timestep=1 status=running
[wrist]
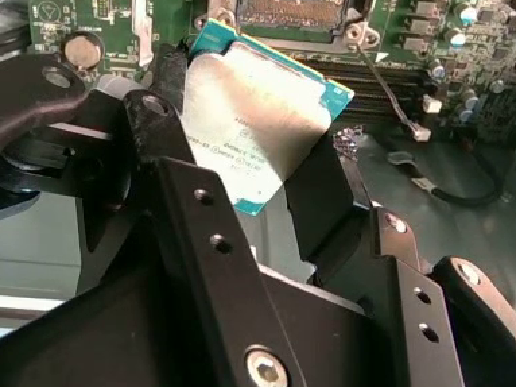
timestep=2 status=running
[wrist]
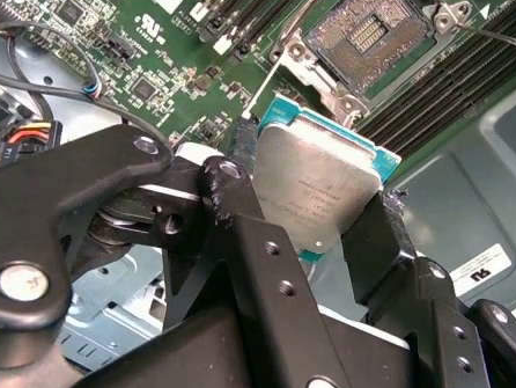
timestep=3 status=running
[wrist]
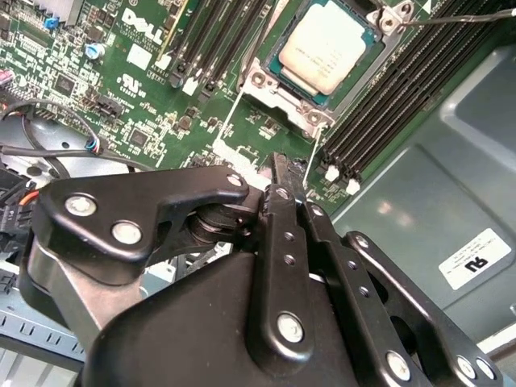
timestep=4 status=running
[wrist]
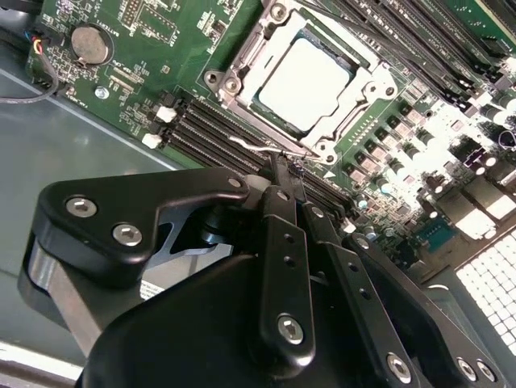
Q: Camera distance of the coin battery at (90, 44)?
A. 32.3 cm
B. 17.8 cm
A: B
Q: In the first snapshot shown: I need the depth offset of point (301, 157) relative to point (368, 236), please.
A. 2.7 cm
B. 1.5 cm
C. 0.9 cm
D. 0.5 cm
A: A
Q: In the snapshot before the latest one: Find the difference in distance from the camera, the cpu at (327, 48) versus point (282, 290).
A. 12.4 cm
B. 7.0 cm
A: A
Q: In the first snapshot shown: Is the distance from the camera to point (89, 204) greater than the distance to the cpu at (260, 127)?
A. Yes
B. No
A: B
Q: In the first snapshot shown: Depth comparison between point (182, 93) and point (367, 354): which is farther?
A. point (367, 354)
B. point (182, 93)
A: B
